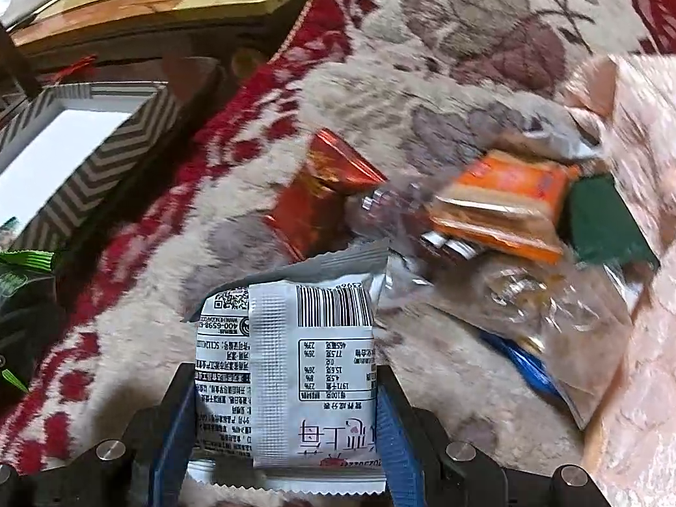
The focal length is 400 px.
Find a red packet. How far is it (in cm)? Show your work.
Location: (308, 214)
Endpoints: (282, 241), (355, 151)
Size in the image = √((355 − 282)² + (241 − 151)²) = 116 px
True size ≈ 6.4 cm
Depth = focal length × true size ÷ size in the image = 400 × 6.4 ÷ 116 = 22.1 cm
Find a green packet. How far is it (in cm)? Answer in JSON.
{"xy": [12, 282], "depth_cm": 13.2}
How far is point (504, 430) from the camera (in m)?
0.155
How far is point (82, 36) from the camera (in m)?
0.621
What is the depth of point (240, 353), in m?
0.107
